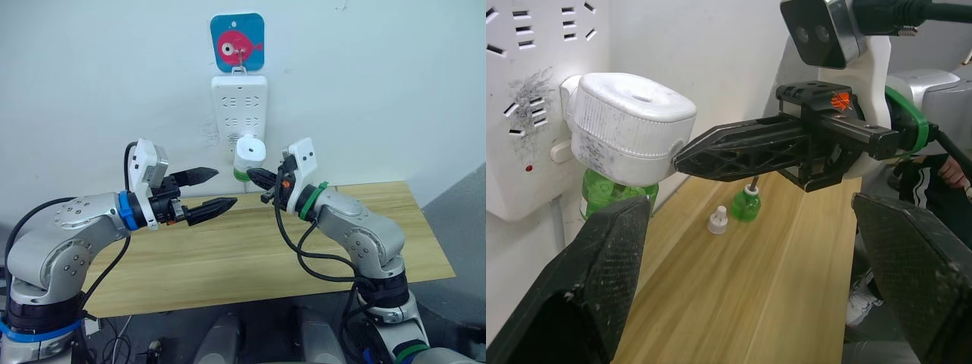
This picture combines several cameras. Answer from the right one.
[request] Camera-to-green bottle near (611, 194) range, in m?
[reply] 0.148
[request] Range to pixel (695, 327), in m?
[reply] 0.330
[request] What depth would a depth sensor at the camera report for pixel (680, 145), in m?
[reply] 0.142
